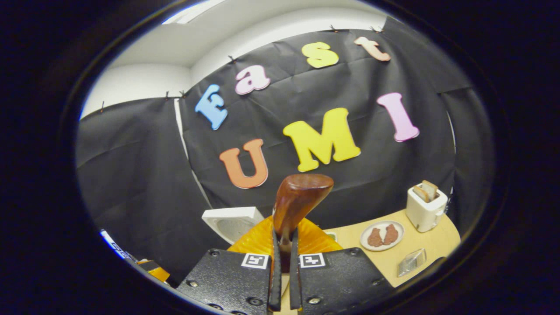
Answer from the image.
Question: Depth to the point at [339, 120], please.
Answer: 66cm.

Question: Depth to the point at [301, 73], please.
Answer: 67cm.

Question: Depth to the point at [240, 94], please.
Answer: 76cm.

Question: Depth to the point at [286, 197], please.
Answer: 8cm.

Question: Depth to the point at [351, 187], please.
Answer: 68cm.

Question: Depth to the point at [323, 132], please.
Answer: 70cm.

